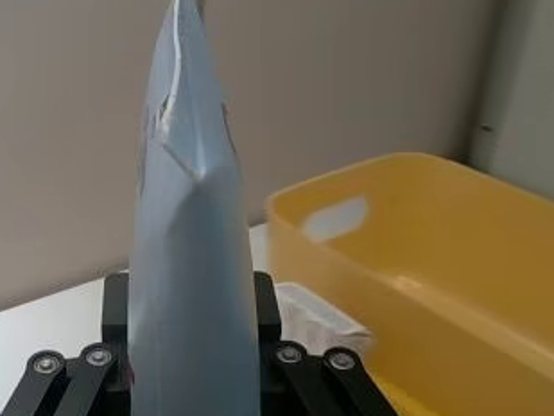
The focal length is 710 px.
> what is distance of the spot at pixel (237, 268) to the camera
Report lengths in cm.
Depth: 13.1 centimeters.
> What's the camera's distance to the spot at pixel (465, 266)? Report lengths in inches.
Somewhere near 23.6 inches.
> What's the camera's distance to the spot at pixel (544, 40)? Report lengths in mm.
Maybe 808 millimeters.
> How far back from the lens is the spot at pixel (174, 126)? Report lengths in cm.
Looks like 12.4 centimeters.
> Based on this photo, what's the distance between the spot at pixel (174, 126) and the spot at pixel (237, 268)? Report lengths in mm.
~28 millimeters
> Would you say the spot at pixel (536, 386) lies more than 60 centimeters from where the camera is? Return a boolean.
false
